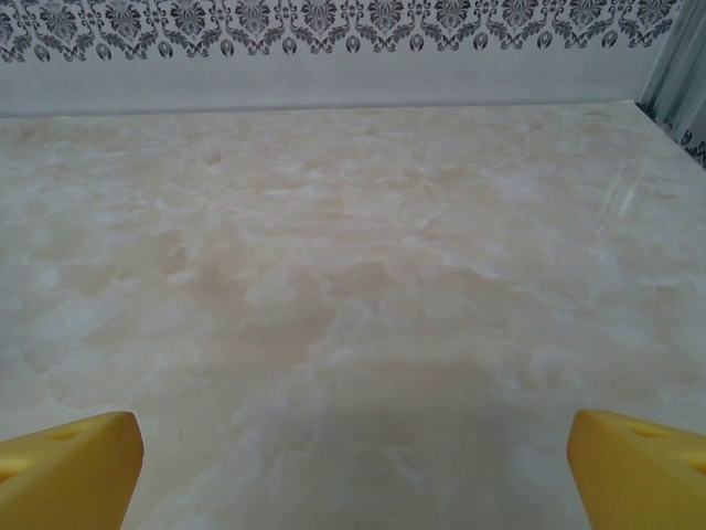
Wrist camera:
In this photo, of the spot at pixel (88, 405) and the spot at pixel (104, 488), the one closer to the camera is the spot at pixel (104, 488).
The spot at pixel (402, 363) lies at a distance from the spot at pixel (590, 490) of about 123 mm.
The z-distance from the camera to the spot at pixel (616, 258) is 254 mm.
